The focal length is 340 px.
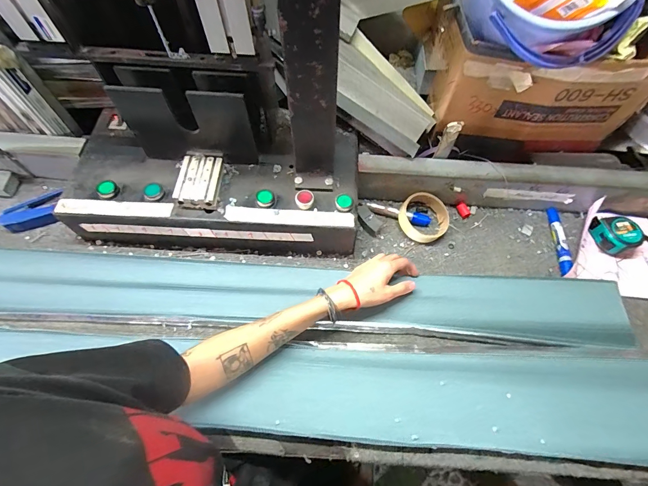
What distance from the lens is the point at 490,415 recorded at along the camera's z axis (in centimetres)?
43.2

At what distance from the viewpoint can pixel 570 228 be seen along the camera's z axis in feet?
1.941

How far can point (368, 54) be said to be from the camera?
0.606m

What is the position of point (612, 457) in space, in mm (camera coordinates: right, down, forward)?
(368, 273, 409)

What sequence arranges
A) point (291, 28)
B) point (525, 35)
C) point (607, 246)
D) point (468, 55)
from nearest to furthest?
point (291, 28) → point (525, 35) → point (468, 55) → point (607, 246)

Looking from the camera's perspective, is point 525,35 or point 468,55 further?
point 468,55

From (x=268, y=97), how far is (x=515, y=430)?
62.4 centimetres

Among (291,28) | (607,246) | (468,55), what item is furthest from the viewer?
(607,246)

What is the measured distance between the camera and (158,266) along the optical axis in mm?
529

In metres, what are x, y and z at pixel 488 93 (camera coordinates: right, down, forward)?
(0.256, -0.232, 0.518)

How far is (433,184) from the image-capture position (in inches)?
22.49

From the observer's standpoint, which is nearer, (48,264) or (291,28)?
(291,28)

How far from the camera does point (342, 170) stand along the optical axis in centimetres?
55.3

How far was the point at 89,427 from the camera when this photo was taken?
0.800 feet

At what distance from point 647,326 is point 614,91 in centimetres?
36.5

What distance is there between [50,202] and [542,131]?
2.769 feet

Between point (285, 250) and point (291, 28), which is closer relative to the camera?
point (291, 28)

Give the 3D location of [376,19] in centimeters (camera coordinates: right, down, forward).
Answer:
(9.4, -39.3, 59.9)

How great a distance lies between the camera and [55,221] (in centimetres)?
58.2

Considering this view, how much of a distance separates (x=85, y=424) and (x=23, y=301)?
0.370 m

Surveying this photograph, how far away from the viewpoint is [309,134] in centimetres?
47.0

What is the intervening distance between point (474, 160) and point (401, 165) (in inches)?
5.04

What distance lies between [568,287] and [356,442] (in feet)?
1.320
